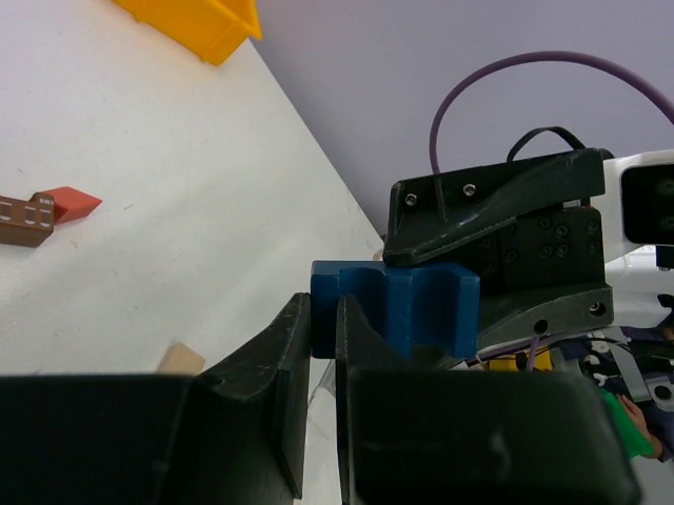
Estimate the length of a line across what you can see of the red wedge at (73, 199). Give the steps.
Actual size: about 2.8 cm
Edges: (69, 186), (80, 218)
Apparent size = sqrt((80 - 69)^2 + (218 - 186)^2) = 34 px
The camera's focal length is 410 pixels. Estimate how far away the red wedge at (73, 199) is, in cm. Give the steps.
Depth = focal length * actual size / apparent size = 410 * 2.8 / 34 = 33.8 cm
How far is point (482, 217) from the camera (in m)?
0.17
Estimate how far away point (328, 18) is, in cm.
64.2
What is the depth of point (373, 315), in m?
0.15
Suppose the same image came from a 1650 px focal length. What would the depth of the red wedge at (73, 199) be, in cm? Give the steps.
Depth = focal length * actual size / apparent size = 1650 * 2.8 / 34 = 135.9 cm
